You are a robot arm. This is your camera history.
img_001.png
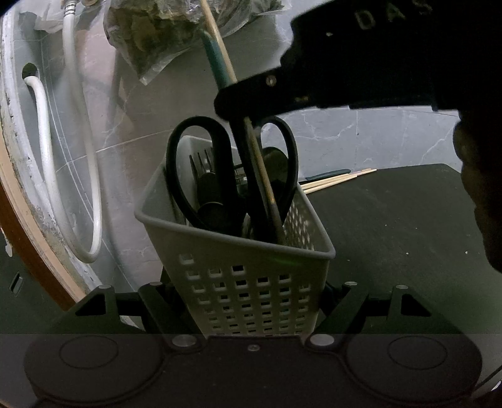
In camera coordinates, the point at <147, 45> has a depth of 7.7 in.
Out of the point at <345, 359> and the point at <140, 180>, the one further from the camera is the point at <140, 180>.
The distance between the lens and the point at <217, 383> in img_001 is 1.7 in.
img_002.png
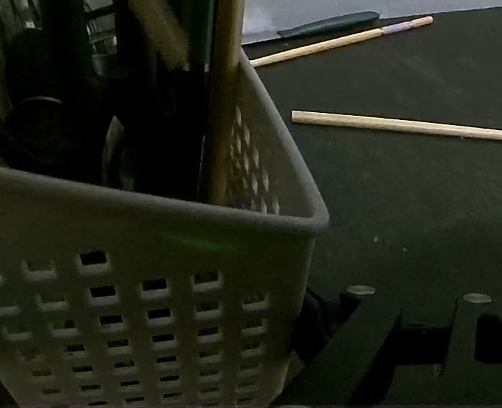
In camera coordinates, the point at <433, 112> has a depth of 14.6 in.
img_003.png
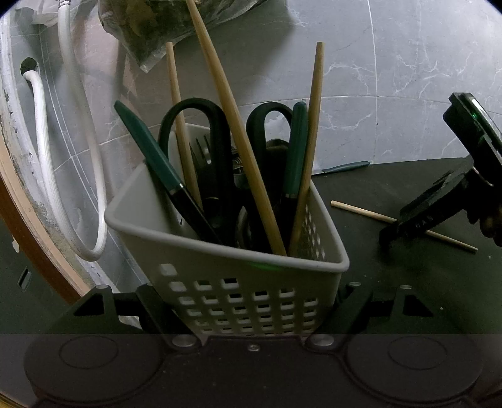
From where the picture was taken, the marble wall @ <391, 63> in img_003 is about 12.2 in away.
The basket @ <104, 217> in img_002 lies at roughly 3.4 in from the camera.
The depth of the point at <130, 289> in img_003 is 21.2 in.
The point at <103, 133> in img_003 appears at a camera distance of 14.0 in.
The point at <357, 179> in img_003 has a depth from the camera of 15.2 in.
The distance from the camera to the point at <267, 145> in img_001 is 16.7 in.
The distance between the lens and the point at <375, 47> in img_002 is 17.4 in.
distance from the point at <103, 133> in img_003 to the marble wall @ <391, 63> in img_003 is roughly 21.8 in
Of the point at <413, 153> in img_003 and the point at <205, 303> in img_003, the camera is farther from the point at <413, 153> in img_003.
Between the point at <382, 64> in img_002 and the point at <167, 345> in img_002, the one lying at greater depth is the point at <382, 64> in img_002.
